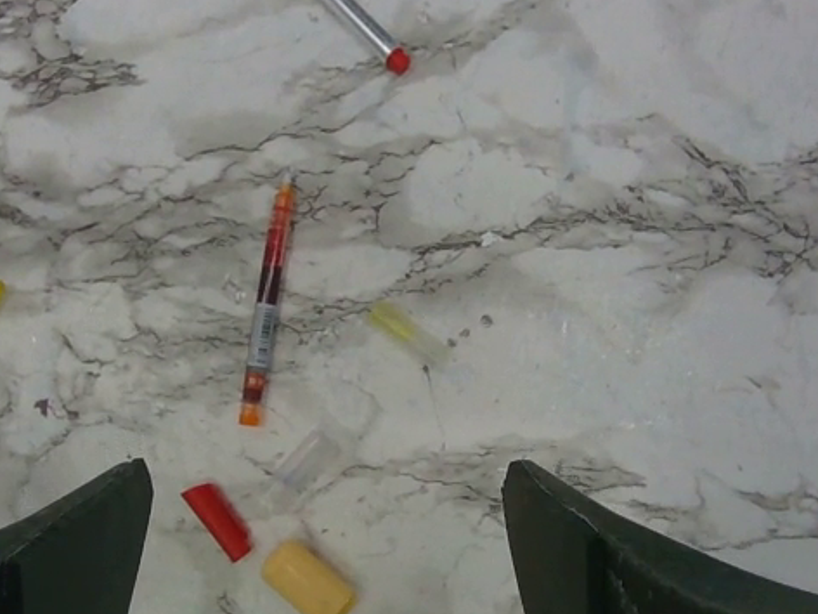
Query: From the camera's view, would pushing the stubby red plastic cap @ <397, 63> on its right side make it slide toward the red-orange pen @ <266, 318>?
Result: Yes.
Query: Loading items starting from the right side of the image, is the red-orange pen @ <266, 318> loaded after or before the stubby red plastic cap @ <397, 63>?
Result: After.
